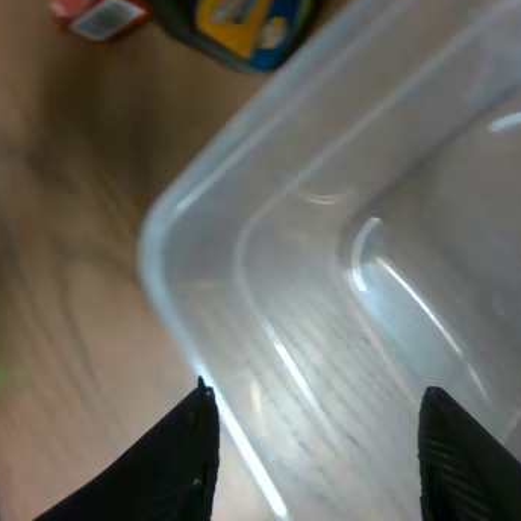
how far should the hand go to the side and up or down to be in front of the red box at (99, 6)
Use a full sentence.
The lateral and vertical move bringing the gripper in line with the red box is 10.5 centimeters left and 7.8 centimeters up.
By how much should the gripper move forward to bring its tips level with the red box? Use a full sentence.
To be level with the red box, the gripper must still advance 18.5 centimeters.
